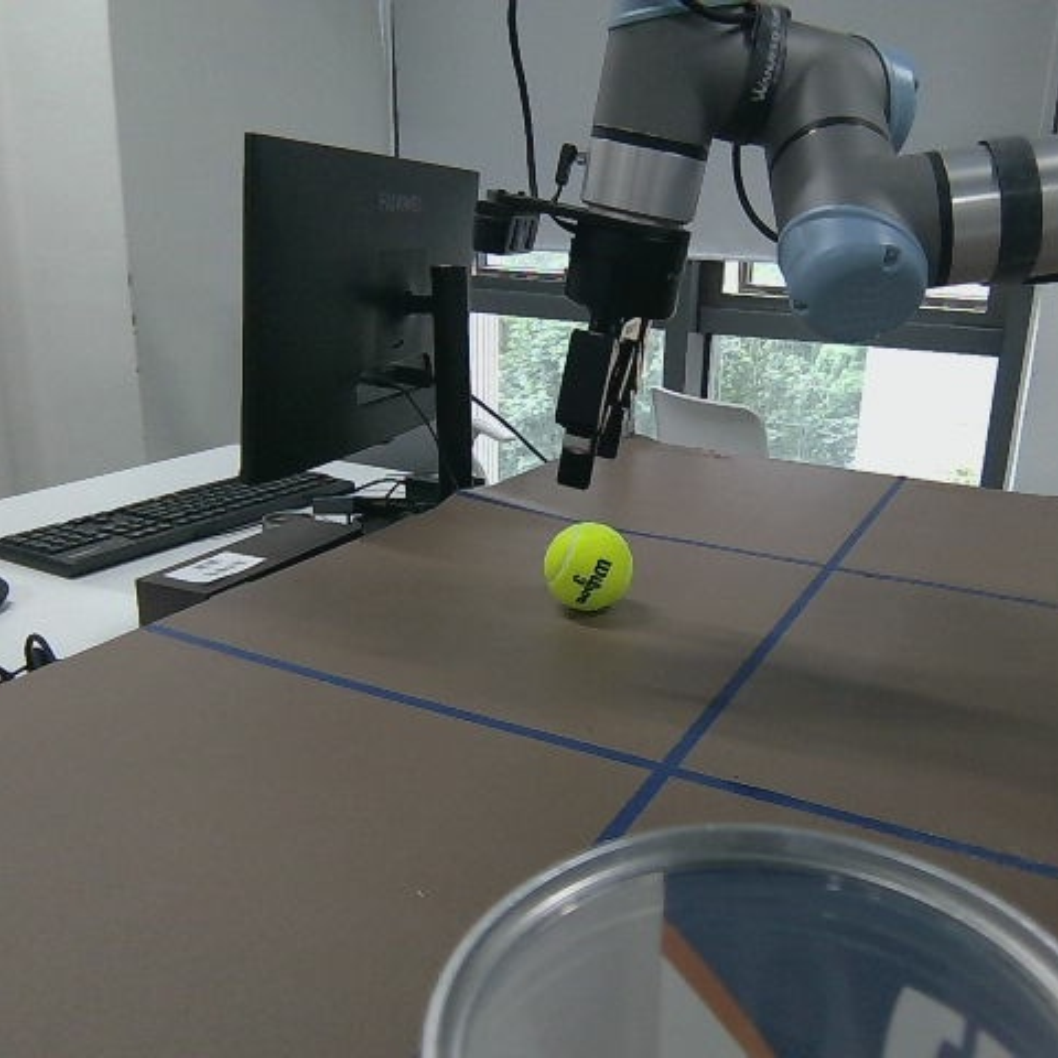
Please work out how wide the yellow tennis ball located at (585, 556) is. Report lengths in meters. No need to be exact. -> 0.07 meters.
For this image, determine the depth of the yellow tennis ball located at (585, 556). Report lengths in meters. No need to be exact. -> 0.76 meters.
